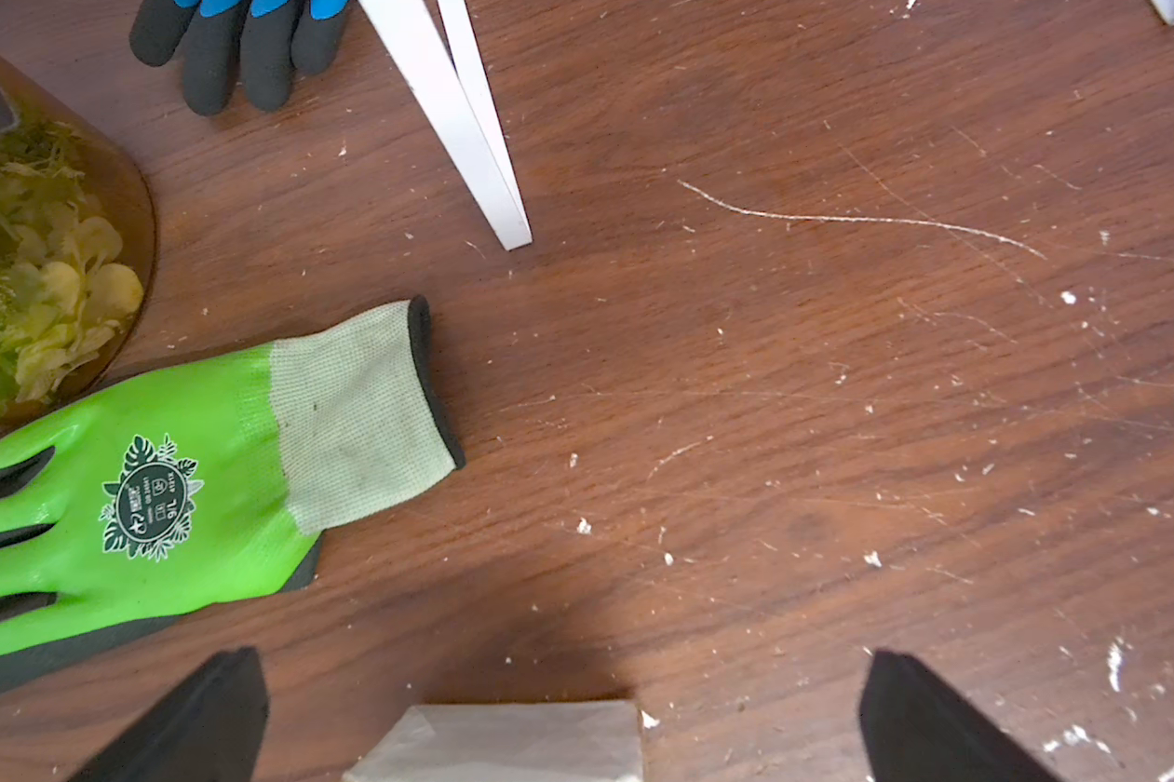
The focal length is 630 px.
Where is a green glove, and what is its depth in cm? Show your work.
Pixel: (159, 502)
Endpoints: (123, 382), (201, 607)
Size in pixels = sqrt((201 - 123)^2 + (607 - 382)^2) = 238 px
Physical size: about 9.2 cm
Distance from the camera = focal length * physical size / size in pixels = 630 * 9.2 / 238 = 24.4 cm
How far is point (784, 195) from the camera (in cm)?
25.9
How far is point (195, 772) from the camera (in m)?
0.075
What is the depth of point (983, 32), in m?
0.264
